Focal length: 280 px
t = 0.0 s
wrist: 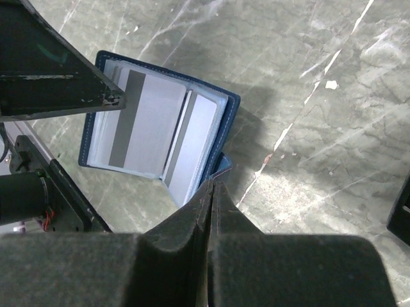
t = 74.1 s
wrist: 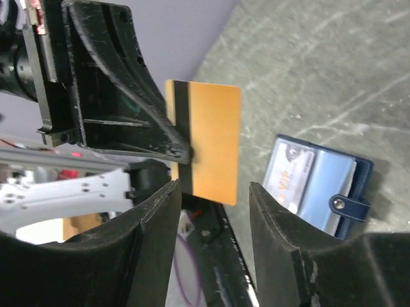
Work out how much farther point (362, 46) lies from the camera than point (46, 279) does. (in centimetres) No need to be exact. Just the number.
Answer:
29
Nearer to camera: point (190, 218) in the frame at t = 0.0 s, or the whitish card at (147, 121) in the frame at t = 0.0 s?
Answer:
point (190, 218) in the frame at t = 0.0 s
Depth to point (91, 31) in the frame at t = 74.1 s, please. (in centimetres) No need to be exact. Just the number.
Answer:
18
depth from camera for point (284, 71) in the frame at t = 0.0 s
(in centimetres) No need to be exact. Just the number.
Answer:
20
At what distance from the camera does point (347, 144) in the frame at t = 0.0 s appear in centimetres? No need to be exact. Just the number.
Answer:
18
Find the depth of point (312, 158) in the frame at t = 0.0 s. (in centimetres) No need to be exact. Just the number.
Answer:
19
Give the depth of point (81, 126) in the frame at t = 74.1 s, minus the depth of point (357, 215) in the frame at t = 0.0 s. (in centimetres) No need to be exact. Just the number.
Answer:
3
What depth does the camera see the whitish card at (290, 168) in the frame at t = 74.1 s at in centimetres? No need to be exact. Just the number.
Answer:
37
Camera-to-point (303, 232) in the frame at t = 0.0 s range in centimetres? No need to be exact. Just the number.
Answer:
20
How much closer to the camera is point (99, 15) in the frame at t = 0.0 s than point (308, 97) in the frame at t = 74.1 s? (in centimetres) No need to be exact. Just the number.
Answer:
7
